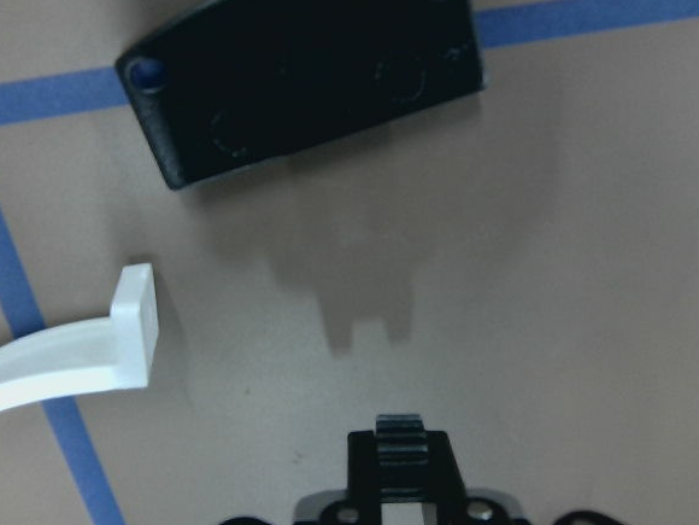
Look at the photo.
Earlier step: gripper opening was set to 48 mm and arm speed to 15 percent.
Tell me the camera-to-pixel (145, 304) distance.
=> Roughly 14.8 centimeters.
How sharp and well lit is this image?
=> The image is a little soft and dimly lit, with blurry shadows on the surface.
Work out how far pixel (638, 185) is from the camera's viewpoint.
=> Close to 17.7 centimeters.
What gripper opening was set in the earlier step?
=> The gripper opening was set to 48 mm.
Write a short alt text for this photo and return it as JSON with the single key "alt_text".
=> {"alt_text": "Wrist camera view of a black gripper above a surface with blue lines, a black block-like object and a curved white piece"}
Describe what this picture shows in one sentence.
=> A black gripper points over a plain greyish-tan surface marked with blue lines, with a black block-like object at the top and part of a curved white piece at the left.
